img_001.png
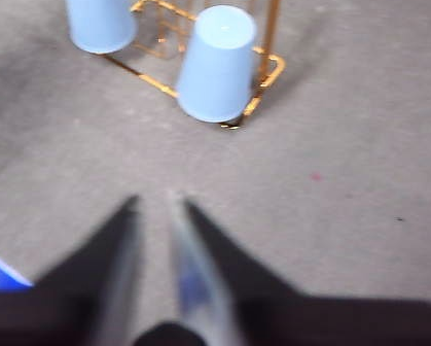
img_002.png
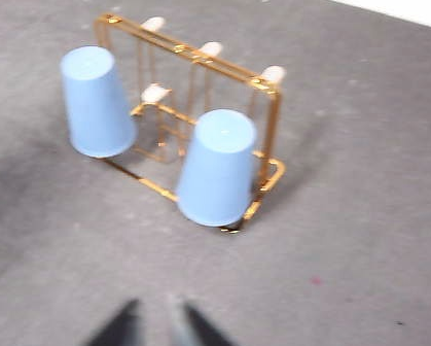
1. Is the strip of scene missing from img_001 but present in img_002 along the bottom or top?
top
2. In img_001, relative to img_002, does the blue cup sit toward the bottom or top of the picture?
top
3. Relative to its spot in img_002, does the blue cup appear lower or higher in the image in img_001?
higher
